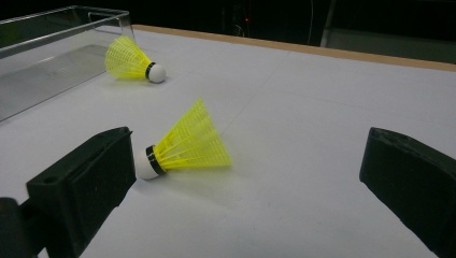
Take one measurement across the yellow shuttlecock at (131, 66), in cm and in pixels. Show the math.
True span ≈ 4.8 cm
Opposite edges: (122, 77), (144, 54)
Span in the image = sqrt((144 - 122)^2 + (77 - 54)^2) = 32 px
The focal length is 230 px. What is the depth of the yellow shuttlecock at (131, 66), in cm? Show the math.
Depth = focal length * true span / span in the image = 230 * 4.8 / 32 = 34.5 cm
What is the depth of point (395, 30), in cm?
125.0
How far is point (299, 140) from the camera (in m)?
0.241
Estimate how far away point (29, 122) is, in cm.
27.8
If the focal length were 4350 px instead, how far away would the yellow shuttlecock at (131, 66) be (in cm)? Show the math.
Depth = focal length * true span / span in the image = 4350 * 4.8 / 32 = 652.5 cm
